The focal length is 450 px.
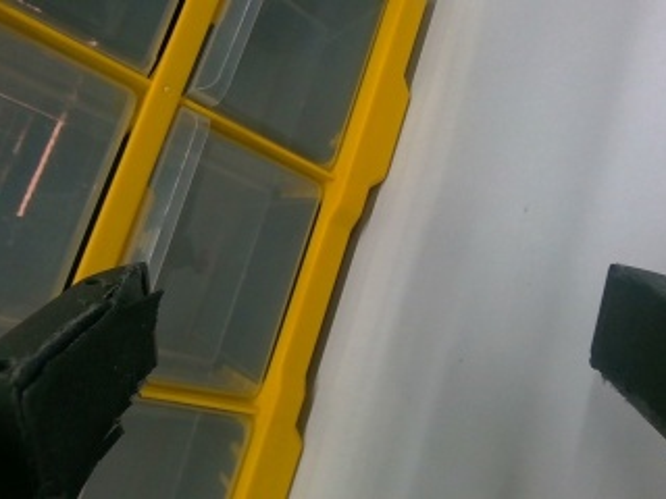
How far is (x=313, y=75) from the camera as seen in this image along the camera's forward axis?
0.760 feet

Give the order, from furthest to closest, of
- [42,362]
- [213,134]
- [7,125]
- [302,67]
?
[302,67] → [213,134] → [7,125] → [42,362]

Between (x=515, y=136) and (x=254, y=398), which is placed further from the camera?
(x=254, y=398)

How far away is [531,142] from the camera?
175 millimetres

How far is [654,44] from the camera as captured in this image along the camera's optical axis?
148 mm

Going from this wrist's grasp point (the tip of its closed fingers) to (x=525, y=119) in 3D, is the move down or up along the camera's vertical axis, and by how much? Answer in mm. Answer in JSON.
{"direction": "up", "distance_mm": 60}

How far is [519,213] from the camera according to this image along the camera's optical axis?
0.169 m

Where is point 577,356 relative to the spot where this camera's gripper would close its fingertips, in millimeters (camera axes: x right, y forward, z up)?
(64, 22, -25)

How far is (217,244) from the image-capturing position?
20.9 centimetres

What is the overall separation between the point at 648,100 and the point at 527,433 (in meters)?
0.113

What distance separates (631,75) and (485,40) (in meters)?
0.081

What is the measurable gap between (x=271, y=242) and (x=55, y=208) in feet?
0.307

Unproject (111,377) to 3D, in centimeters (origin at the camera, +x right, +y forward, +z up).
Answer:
(-3.7, 7.6, -2.2)

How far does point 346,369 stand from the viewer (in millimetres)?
218

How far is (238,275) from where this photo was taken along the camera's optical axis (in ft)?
0.709

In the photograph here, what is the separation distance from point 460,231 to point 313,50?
12.2 cm

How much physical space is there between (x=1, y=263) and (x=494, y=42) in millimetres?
226

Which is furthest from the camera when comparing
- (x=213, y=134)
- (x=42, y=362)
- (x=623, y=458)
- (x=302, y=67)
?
(x=302, y=67)

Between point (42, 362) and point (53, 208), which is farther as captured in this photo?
point (53, 208)

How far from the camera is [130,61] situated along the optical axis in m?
0.182

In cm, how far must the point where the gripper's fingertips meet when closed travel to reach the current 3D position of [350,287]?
12.3

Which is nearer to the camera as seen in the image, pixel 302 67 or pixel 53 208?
pixel 53 208

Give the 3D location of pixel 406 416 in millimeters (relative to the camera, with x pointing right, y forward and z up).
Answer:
(29, 180, -67)

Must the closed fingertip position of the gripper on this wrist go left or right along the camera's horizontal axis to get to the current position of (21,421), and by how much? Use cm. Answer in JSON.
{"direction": "left", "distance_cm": 4.9}

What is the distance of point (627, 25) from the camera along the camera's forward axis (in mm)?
158

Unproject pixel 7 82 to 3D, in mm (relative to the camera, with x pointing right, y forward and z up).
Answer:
(-119, 164, 61)

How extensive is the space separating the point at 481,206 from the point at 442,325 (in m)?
0.051
